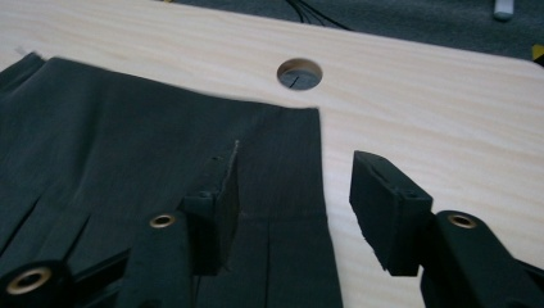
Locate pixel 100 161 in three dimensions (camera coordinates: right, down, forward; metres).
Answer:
(-0.161, 0.006, 0.262)

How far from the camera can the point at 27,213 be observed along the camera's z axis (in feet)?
0.79

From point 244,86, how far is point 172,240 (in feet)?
0.84

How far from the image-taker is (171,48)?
13.30 inches

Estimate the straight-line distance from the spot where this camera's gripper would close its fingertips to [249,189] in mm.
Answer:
133

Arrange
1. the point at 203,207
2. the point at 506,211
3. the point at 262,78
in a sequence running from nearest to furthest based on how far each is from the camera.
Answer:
the point at 203,207 < the point at 506,211 < the point at 262,78

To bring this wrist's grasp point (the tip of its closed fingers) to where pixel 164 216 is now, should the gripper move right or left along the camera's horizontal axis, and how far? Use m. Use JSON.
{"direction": "left", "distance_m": 0.036}

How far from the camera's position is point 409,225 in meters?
0.07

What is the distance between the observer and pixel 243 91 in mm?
296

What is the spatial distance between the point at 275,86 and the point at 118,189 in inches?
7.14

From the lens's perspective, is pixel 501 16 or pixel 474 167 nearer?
pixel 474 167

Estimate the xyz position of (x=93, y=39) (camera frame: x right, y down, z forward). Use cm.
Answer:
(-22.9, -14.9, 35.5)

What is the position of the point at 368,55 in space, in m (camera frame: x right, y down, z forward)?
(0.111, -0.112, 0.313)

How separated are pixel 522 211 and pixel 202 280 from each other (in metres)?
0.26

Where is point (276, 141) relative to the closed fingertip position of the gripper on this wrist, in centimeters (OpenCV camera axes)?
(-0.4, -2.0, 15.1)

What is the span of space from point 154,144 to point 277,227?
143 millimetres

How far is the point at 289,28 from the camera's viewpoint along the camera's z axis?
0.34 metres

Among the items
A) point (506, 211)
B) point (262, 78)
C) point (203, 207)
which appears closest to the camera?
point (203, 207)

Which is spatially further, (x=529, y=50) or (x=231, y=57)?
(x=529, y=50)

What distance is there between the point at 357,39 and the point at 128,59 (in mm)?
273

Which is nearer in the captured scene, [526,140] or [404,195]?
[404,195]

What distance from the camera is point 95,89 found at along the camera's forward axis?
308 millimetres

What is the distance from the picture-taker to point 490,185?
0.23 m

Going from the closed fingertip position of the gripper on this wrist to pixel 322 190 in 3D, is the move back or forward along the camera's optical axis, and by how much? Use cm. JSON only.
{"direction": "forward", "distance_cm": 12.4}

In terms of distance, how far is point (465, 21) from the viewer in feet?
4.04

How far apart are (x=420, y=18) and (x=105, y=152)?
1442 mm

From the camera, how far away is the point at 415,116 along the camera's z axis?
26.9 centimetres
